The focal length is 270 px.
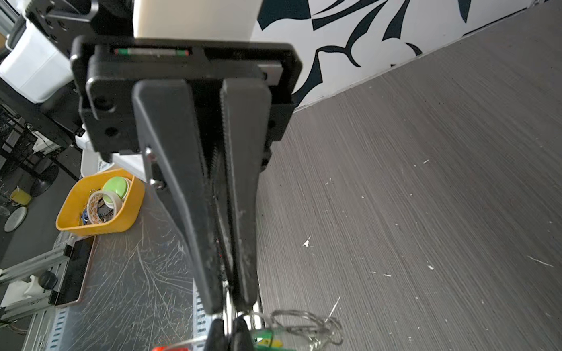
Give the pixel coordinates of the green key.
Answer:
[271,346]

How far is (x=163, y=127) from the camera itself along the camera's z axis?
88mm

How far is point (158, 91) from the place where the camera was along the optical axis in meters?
0.09

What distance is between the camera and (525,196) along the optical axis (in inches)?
18.26

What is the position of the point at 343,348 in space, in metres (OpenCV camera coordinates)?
(0.083, 0.229, 0.404)

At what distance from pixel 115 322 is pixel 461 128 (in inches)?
29.15

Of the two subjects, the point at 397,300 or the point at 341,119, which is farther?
the point at 341,119

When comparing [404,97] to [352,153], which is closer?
[352,153]

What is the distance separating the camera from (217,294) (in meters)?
0.09

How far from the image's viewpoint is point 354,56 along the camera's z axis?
71.3 cm

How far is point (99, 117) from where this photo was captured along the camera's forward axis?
0.10 m

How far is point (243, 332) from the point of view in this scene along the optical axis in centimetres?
8.3

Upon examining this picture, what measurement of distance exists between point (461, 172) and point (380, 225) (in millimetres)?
152

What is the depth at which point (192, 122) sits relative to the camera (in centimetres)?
9.3

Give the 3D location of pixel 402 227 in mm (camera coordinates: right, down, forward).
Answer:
(186, 78, 478)

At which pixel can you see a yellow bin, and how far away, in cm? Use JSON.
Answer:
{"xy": [100, 209], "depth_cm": 63.2}

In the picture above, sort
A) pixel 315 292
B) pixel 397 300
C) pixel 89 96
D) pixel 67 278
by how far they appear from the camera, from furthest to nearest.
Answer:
pixel 67 278, pixel 315 292, pixel 397 300, pixel 89 96

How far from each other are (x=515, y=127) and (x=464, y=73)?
147 mm

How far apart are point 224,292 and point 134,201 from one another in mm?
646
